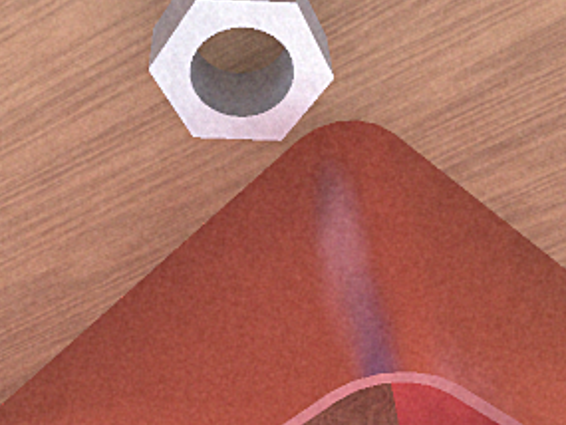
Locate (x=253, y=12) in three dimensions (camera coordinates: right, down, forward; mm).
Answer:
(-7, -45, 197)

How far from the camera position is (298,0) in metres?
0.201

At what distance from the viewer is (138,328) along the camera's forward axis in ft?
0.861

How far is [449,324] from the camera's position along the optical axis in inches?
7.65

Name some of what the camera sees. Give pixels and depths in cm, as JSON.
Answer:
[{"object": "nut", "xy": [251, 92], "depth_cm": 22.3}, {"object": "bin", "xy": [296, 336], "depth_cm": 19.8}]

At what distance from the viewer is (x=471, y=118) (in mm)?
244

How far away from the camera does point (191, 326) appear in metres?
0.238

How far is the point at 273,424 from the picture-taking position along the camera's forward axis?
188 millimetres

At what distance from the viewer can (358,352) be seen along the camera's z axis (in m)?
0.182

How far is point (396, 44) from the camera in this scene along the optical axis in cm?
22.8
